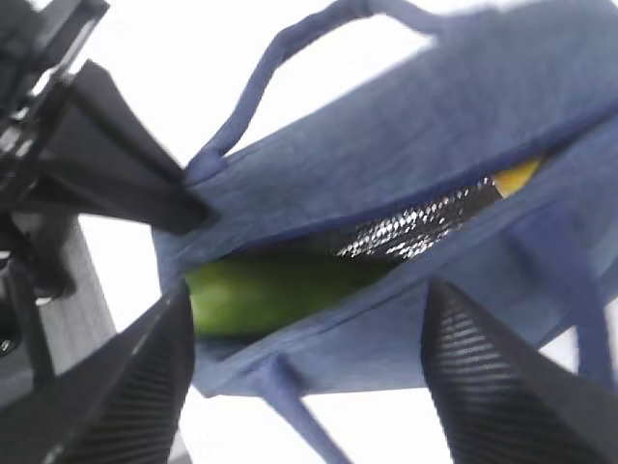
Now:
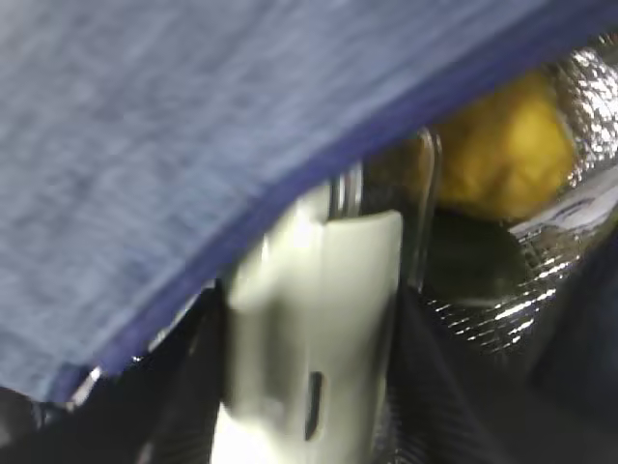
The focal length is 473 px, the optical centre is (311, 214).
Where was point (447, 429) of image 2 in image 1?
on the gripper
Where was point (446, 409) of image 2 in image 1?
on the gripper
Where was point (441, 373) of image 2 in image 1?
on the gripper
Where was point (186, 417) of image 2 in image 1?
on the gripper
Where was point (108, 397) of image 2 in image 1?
on the gripper
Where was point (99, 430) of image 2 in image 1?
on the gripper
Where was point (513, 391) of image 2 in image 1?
on the gripper
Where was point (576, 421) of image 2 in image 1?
on the gripper
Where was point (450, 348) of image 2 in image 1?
on the gripper
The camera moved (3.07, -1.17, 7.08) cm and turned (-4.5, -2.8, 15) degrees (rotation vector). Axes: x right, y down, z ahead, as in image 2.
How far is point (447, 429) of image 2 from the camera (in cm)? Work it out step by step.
Match in image 1: it moves with the camera, so can't triangulate
Depth ≈ 7.8 cm
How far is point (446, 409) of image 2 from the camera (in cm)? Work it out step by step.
Match in image 1: it moves with the camera, so can't triangulate
Depth ≈ 7.8 cm
